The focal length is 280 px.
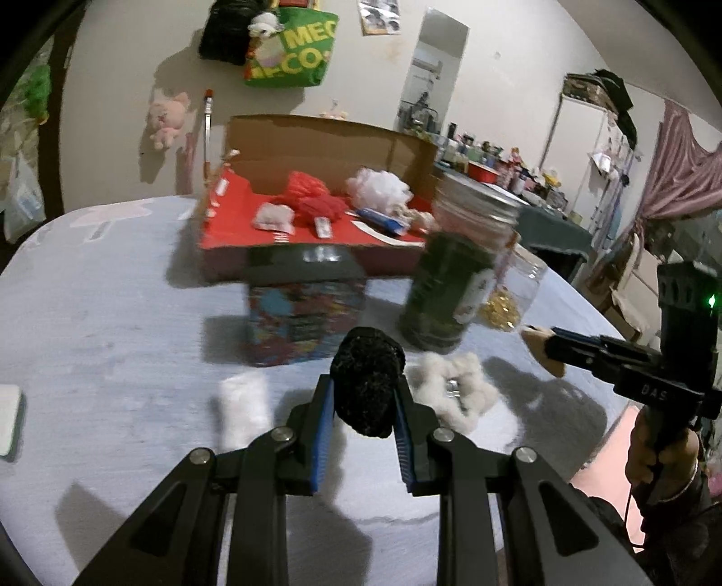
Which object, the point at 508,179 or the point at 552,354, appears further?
the point at 508,179

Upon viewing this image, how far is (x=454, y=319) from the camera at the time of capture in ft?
0.626

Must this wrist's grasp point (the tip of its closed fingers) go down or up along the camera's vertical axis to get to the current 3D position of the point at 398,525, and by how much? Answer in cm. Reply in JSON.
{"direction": "down", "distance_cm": 7.2}

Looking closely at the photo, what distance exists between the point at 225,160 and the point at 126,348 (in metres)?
0.306

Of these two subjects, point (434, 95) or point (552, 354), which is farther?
point (434, 95)

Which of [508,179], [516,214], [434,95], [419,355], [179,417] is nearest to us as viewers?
[179,417]

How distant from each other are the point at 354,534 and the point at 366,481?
31 millimetres

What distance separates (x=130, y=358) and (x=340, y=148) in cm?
42.5

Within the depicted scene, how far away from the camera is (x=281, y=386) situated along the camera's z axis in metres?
0.161

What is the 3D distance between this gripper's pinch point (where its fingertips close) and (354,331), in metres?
0.027

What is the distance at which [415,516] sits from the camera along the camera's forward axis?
4.43 inches

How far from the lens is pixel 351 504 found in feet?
0.374

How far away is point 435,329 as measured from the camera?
199 millimetres

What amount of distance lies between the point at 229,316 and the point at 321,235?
0.512 feet

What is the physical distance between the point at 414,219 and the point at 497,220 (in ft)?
0.833

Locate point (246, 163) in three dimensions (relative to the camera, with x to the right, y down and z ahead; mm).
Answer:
(-183, -237, 367)

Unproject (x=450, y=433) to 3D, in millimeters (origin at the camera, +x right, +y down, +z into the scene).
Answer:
(28, 38, 79)

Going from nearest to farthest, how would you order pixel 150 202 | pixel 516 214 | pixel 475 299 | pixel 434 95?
1. pixel 516 214
2. pixel 475 299
3. pixel 150 202
4. pixel 434 95

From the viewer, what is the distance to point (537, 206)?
1.123m

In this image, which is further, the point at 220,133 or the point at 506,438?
the point at 220,133

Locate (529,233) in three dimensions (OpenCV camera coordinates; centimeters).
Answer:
(74.6, -35.5, 103.4)

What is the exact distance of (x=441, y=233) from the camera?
0.560 feet

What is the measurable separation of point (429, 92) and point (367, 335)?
1.555 meters

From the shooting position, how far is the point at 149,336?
0.158m

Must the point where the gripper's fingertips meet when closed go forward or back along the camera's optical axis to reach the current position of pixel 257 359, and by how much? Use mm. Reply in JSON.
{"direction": "forward", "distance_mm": 33}

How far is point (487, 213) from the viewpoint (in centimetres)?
14.6

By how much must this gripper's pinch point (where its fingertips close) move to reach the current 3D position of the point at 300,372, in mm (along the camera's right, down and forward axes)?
(-40, 4, 43)
